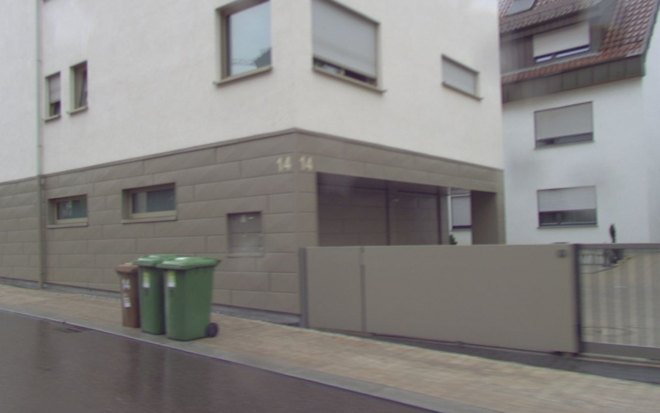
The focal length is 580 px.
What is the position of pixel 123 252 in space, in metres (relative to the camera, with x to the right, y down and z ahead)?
(-4.19, 0.90, 11.63)

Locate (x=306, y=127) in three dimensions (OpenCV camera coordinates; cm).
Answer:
(-37, -119, 905)

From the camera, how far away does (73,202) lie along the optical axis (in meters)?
13.0

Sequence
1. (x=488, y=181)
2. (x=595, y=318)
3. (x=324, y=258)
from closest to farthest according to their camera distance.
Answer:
(x=595, y=318)
(x=324, y=258)
(x=488, y=181)

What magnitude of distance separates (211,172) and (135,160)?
7.55 ft

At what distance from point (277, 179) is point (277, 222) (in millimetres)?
644

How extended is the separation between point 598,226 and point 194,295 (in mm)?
16701

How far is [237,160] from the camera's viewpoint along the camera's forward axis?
31.6 ft

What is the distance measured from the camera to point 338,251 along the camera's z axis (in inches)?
327

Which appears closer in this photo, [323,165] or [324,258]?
[324,258]

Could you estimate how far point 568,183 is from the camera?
20853 mm

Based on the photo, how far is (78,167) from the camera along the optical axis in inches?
494

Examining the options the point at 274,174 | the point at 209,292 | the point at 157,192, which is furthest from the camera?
the point at 157,192

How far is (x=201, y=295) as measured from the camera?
7606mm

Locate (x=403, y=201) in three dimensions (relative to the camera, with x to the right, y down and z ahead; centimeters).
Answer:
(183, -12, 1466)

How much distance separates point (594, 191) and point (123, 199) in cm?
1578

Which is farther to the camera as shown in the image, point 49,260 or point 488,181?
point 488,181

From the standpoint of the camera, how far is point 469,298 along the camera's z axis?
7095 mm

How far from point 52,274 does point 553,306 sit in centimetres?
1115

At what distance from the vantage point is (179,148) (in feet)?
34.4

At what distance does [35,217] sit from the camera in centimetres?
1376

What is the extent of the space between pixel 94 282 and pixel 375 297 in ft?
22.9
